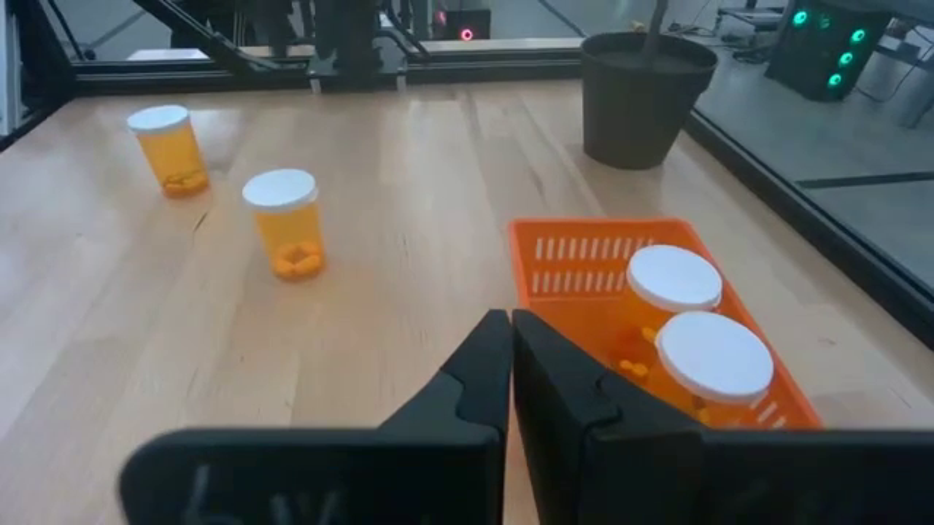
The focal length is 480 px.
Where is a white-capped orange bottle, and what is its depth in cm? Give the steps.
Pixel: (280, 191)
Endpoints: (274, 171), (309, 276)
Apparent size = sqrt((309 - 274)**2 + (276 - 171)**2) = 111 px
Physical size ~ 7.4 cm
Depth = focal length * physical size / apparent size = 480 * 7.4 / 111 = 32.0 cm
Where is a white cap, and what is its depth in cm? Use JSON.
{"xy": [715, 356], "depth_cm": 20.2}
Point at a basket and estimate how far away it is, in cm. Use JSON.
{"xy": [572, 253], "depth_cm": 30.4}
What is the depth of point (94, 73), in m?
0.571
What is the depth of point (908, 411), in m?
0.255
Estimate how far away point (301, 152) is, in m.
0.466
